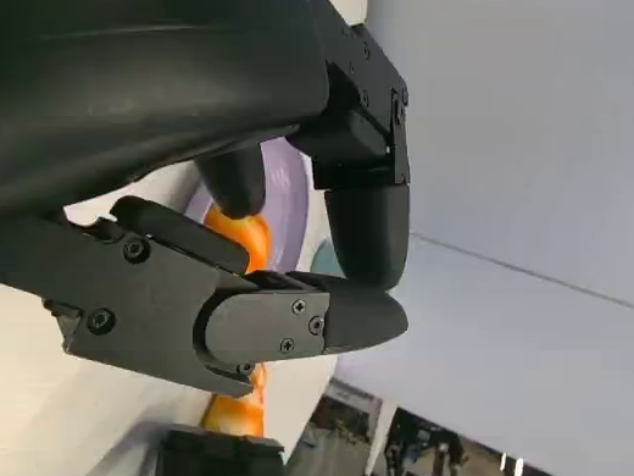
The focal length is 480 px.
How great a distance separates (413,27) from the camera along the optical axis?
1.759 ft

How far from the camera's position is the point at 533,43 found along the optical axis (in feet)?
1.595

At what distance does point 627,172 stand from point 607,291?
15.6 centimetres

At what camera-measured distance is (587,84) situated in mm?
481

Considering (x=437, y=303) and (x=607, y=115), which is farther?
(x=437, y=303)

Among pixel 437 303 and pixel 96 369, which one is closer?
pixel 96 369

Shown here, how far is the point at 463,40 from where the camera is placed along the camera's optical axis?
51.7cm

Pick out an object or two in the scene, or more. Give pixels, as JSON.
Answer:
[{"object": "bread", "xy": [240, 237]}]

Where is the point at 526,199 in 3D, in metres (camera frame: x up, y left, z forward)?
(0.047, -0.253, 0.570)

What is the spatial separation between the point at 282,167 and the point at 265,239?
93mm

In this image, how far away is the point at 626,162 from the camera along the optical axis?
0.497m

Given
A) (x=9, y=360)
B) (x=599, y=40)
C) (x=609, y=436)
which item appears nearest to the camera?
(x=9, y=360)

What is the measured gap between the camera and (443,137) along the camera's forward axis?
58.2cm

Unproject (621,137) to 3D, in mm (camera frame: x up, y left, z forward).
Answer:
(106, -319, 487)

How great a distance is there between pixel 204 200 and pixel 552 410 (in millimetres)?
641

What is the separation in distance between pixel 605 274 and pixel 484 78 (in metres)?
0.278

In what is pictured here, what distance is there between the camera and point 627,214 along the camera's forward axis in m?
0.521

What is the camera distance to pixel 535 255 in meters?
0.599
